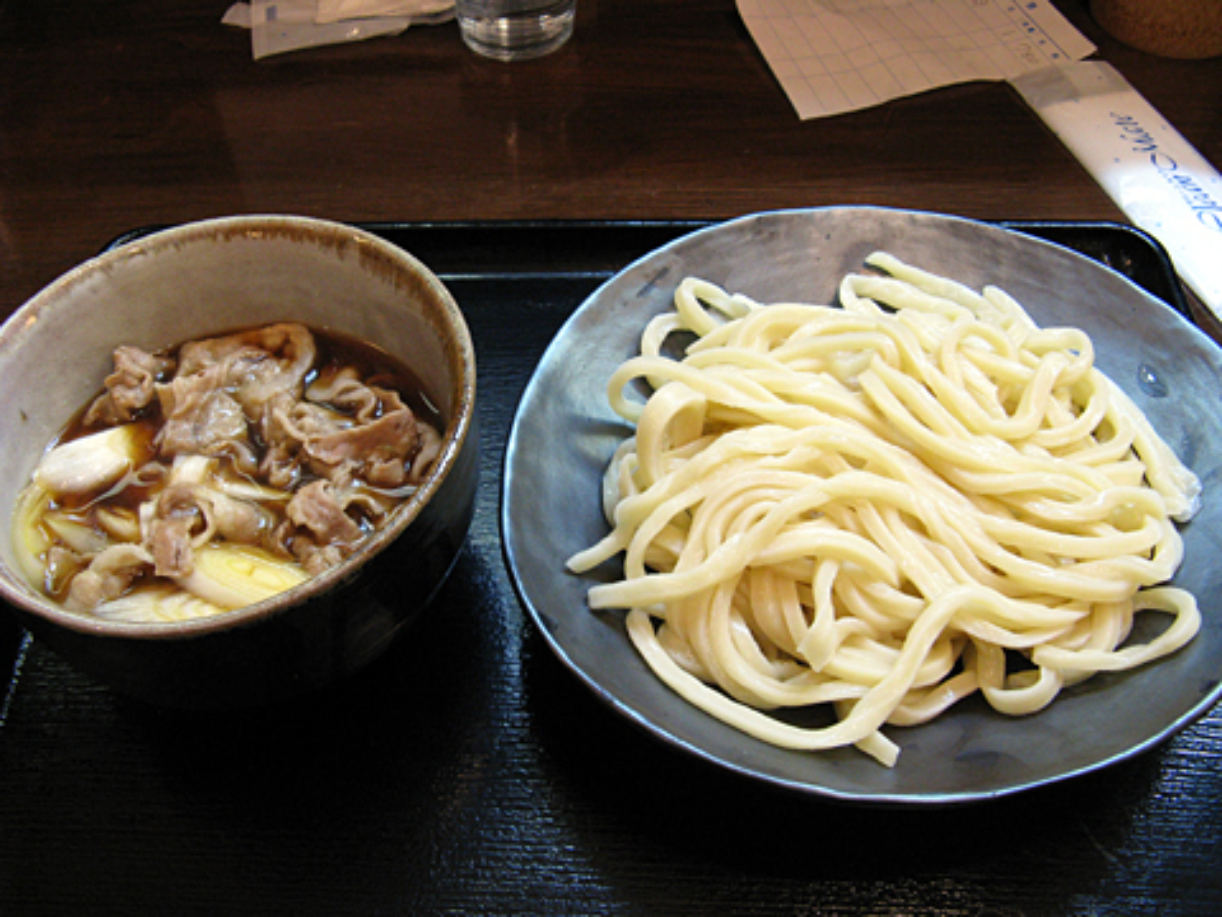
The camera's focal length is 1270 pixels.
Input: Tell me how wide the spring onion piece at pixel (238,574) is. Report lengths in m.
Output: 0.018 m.
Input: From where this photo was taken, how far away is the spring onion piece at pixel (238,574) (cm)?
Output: 38.3 cm.
